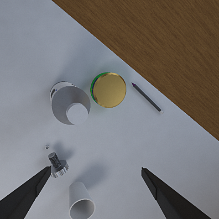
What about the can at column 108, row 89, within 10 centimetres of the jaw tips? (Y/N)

N

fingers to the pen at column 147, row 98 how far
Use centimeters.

36.5 centimetres

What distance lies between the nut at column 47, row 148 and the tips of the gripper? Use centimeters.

31.0 centimetres

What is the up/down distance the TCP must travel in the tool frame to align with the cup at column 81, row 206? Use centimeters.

22.6 centimetres down

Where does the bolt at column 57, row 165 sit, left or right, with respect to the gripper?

left

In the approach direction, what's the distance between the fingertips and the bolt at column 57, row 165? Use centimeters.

26.3 centimetres

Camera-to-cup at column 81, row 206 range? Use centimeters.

44.6 centimetres

